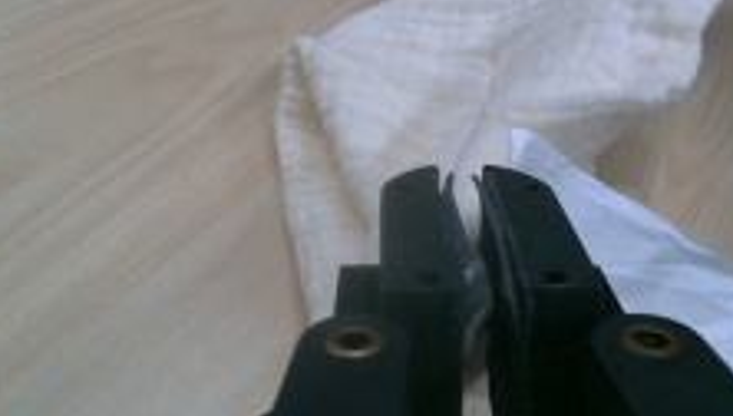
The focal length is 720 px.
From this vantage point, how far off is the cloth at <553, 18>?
213 mm

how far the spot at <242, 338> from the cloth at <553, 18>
130 mm

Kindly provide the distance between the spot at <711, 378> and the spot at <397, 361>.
28 mm

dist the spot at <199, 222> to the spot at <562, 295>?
159 mm

